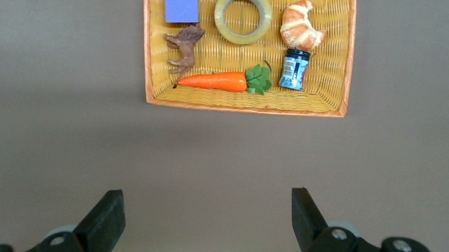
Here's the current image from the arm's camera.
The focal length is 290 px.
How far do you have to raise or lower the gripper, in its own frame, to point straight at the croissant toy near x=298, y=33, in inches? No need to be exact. In gripper coordinates, the vertical correction needed to align with the croissant toy near x=298, y=33 is 5 inches up.
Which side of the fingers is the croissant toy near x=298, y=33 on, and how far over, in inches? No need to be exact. Roughly 6 inches to the right for the croissant toy near x=298, y=33.
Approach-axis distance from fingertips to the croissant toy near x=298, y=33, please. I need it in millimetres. 405 millimetres from the fingertips.
